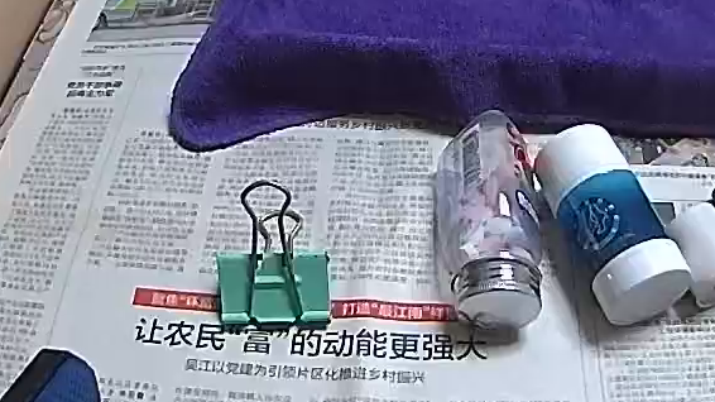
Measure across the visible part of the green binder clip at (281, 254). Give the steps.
Physical size: about 3.9 cm
Endpoints: (220, 254), (325, 254)
Size in pixels = 325 - 220 = 105 px
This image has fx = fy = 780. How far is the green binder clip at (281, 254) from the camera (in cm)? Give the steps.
Depth = focal length * physical size / size in pixels = 780 * 3.9 / 105 = 29.0 cm
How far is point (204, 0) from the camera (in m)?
0.413
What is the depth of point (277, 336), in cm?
27.5
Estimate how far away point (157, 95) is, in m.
0.359
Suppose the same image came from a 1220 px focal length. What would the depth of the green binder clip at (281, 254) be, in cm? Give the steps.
Depth = focal length * physical size / size in pixels = 1220 * 3.9 / 105 = 45.3 cm
